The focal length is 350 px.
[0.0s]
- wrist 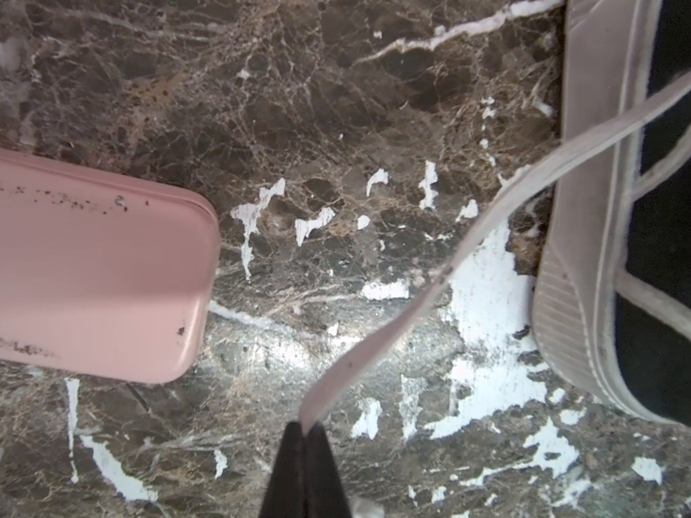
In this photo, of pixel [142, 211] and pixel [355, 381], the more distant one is pixel [355, 381].
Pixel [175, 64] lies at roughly one hundred twenty-nine millimetres from the camera.
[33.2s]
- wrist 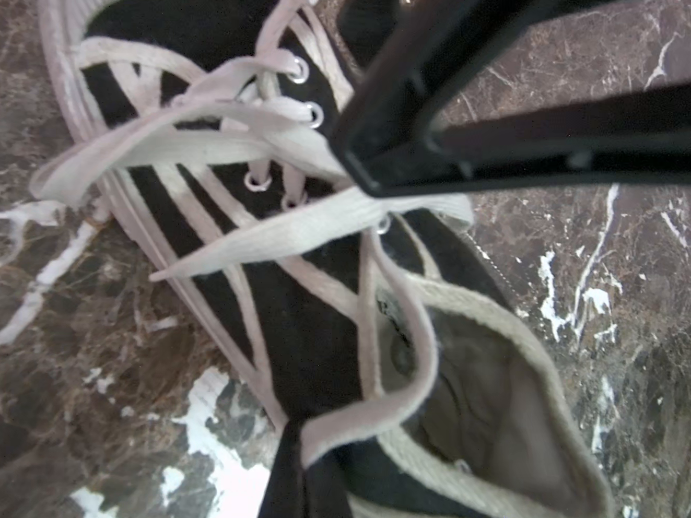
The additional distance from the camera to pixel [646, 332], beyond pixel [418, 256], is one hundred seventy-six millimetres.
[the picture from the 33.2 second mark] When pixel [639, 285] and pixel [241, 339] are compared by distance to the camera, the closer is pixel [241, 339].
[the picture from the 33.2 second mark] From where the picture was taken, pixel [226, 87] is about ninety-nine millimetres away.
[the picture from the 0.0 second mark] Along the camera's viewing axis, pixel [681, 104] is one hundred twenty-nine millimetres out.
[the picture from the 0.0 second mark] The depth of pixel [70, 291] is one hundred fourteen millimetres.
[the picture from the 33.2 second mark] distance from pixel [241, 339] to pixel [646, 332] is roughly three hundred four millimetres
